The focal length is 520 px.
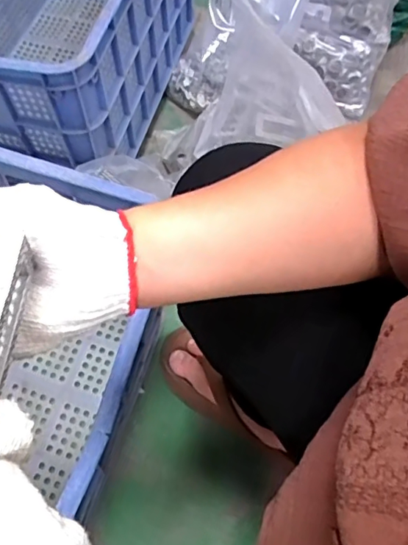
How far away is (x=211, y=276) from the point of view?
0.989 feet

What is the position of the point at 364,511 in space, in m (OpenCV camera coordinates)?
(0.061, 0.090, 0.210)

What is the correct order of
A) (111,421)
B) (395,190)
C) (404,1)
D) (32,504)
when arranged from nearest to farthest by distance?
(32,504) < (395,190) < (111,421) < (404,1)

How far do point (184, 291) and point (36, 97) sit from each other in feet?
1.52

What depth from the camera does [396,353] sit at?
233 mm

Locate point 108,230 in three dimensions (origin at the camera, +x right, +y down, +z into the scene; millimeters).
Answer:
(-53, -24, 283)

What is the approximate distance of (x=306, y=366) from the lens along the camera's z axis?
381 mm

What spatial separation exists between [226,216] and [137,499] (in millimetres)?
519

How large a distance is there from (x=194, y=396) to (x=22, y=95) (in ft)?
1.51

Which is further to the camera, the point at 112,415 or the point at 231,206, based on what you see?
the point at 112,415

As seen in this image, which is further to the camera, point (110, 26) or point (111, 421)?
point (110, 26)

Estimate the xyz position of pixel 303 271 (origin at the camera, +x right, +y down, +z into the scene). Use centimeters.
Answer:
(5.9, -0.2, 31.3)

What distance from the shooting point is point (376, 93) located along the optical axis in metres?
1.06

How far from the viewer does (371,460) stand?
22.1cm

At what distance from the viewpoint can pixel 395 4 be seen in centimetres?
99.5

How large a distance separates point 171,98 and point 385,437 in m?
0.85

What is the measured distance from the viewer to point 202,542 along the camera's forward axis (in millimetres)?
680

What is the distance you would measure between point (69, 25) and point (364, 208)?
0.94 metres

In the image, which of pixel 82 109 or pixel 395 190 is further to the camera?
pixel 82 109

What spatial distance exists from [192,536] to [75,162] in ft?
1.72

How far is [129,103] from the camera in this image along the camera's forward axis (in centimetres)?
79.4

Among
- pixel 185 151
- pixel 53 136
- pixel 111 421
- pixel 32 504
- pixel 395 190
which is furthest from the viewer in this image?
pixel 185 151

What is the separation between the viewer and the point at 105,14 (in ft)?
2.00
